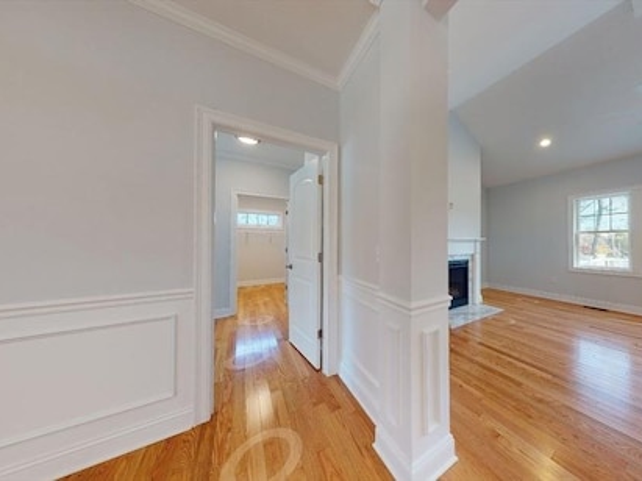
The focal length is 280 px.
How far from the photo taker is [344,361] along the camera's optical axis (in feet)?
7.79

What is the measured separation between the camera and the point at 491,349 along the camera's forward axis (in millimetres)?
2660

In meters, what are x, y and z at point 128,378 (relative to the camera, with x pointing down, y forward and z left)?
(0.77, 1.89, 0.99)

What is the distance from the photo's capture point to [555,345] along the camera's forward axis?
2.56m

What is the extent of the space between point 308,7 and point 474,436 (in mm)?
2776

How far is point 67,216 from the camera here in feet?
5.83

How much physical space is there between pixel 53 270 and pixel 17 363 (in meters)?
0.45

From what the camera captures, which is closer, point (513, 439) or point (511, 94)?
point (513, 439)

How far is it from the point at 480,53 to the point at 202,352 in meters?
3.63

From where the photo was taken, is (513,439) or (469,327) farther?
(469,327)

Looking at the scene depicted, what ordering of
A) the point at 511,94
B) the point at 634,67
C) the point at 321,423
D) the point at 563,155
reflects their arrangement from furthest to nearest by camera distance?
the point at 563,155
the point at 511,94
the point at 634,67
the point at 321,423

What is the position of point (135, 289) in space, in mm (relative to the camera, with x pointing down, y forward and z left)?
(278, 1893, 964)

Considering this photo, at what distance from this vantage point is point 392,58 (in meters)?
1.42

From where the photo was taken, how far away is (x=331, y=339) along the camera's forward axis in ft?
8.15

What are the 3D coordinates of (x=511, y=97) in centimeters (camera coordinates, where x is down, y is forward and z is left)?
(-204, 345, -276)

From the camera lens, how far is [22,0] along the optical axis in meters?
1.72

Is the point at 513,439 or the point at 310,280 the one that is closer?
the point at 513,439

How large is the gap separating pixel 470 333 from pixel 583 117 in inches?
134

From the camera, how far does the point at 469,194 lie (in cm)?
458

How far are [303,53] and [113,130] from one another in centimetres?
131

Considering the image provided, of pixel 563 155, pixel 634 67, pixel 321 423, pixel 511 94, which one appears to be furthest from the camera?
pixel 563 155

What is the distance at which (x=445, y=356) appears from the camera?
1360mm

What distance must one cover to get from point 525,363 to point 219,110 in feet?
10.7
